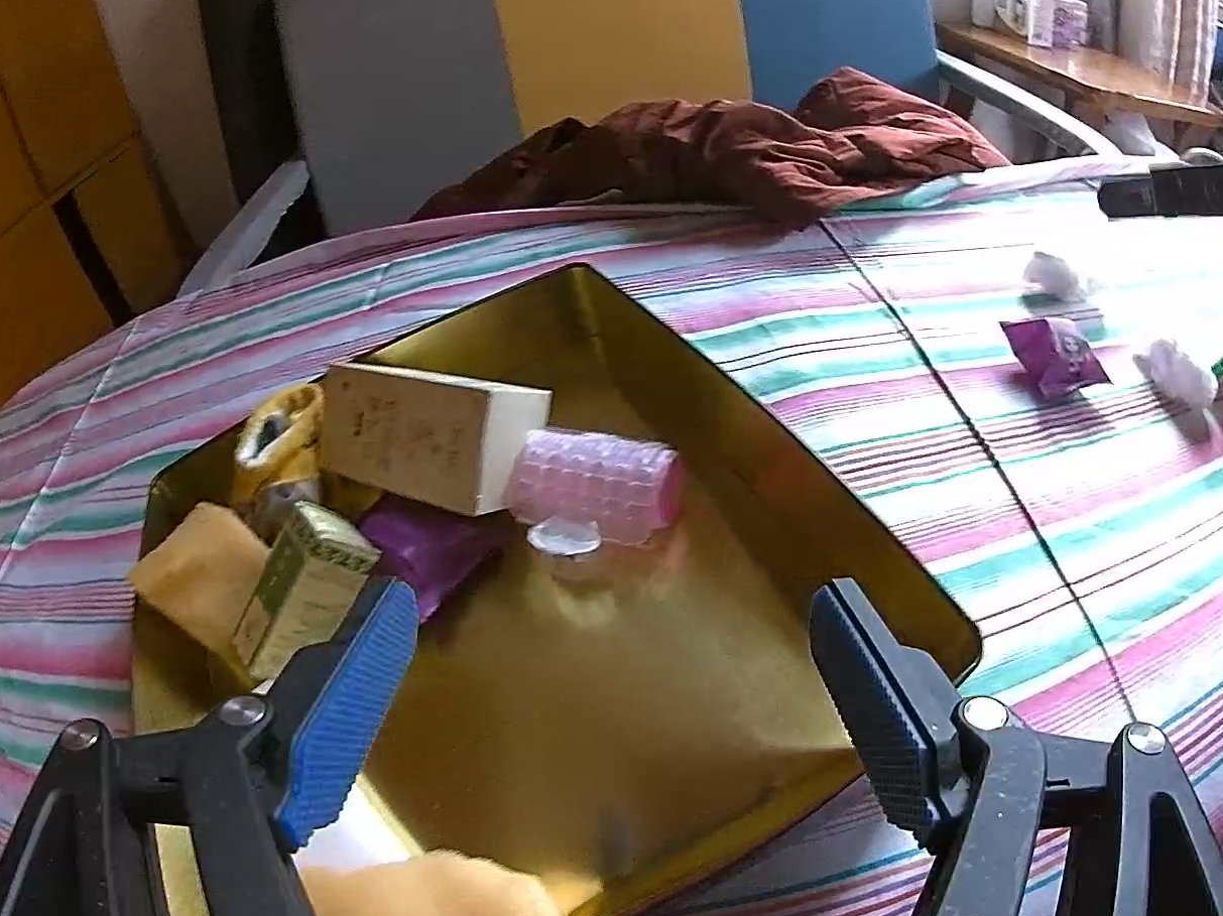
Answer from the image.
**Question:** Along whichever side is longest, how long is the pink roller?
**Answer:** around 7.0 cm

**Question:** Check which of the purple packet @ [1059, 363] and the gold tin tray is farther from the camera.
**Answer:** The purple packet, by depth.

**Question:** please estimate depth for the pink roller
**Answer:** The pink roller sits about 24.4 cm away.

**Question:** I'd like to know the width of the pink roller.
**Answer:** It measures about 3.8 cm.

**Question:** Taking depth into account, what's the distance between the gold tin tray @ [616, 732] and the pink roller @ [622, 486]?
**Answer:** It's about 9.5 cm.

